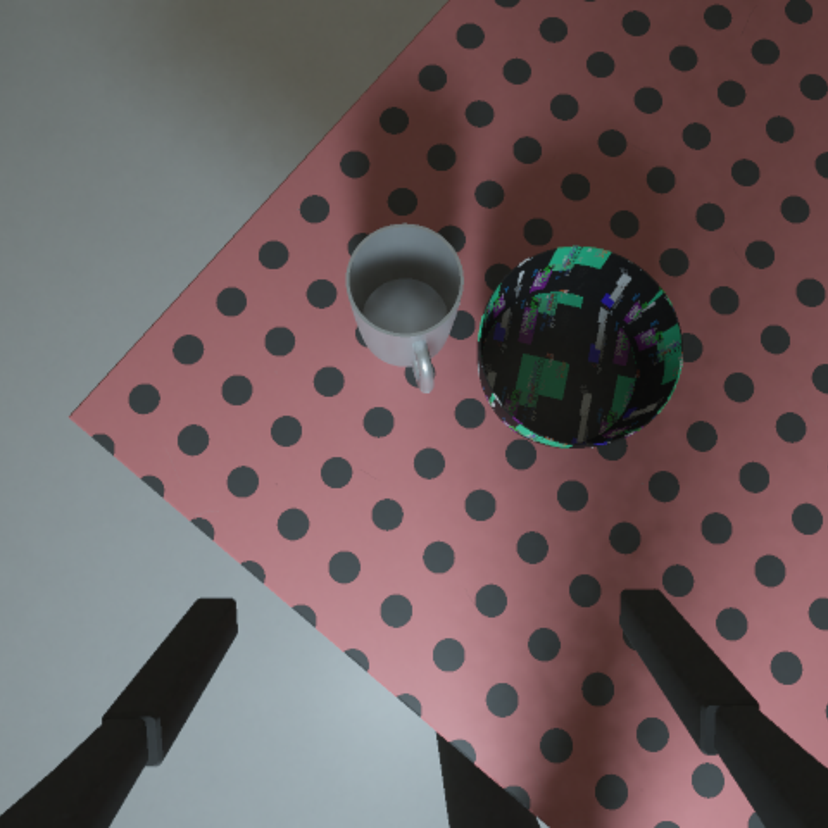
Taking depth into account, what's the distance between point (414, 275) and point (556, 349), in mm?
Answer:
Approx. 129 mm.
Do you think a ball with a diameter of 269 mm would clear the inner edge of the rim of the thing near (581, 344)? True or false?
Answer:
False.
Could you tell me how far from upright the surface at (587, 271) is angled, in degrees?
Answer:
Approx. 6°.
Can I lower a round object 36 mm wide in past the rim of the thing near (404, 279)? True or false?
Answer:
True.
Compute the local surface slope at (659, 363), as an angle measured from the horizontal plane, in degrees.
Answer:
Approx. 84°.
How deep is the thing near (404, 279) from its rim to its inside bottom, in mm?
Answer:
Approx. 97 mm.
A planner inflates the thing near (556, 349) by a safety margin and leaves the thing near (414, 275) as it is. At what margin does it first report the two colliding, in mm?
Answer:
Approx. 18 mm.
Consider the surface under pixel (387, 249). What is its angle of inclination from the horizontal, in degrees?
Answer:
Approx. 89°.
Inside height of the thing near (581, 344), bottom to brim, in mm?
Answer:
Approx. 77 mm.
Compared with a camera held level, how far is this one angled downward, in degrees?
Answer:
Approx. 81°.
